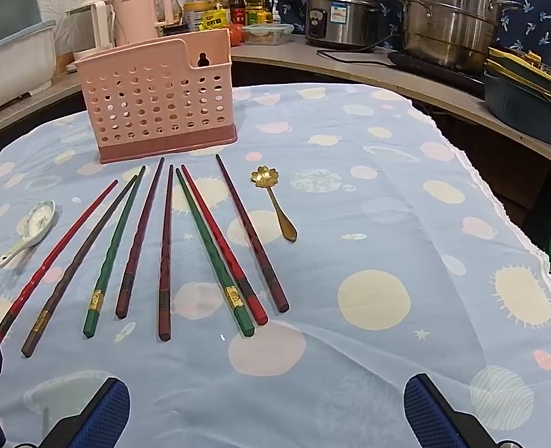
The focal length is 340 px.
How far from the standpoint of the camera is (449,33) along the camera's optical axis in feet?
2.307

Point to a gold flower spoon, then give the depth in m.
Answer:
(278, 202), 0.325 m

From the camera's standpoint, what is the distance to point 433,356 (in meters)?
0.186

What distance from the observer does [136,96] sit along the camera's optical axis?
369mm

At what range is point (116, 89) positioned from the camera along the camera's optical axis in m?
0.358

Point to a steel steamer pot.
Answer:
(453, 16)

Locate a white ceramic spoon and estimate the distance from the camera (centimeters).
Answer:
(30,230), 30.3 centimeters

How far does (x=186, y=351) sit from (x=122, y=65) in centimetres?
32.9

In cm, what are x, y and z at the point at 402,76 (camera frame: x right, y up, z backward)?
(31.9, 39.1, -77.5)

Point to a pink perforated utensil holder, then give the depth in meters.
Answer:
(159, 95), 0.375 meters

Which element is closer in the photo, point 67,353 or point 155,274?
point 67,353

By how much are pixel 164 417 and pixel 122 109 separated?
1.166 feet

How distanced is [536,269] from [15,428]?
43.6cm

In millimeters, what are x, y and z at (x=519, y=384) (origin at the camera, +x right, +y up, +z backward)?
(160, -94, -160)

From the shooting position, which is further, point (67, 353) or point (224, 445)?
point (67, 353)

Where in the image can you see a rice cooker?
(343,16)

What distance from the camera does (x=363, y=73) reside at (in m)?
0.738

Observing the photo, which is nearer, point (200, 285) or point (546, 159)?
point (200, 285)

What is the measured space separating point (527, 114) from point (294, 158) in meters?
0.520

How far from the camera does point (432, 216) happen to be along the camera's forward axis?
0.303m

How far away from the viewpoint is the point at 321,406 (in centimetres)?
16.6

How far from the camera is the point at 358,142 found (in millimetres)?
430
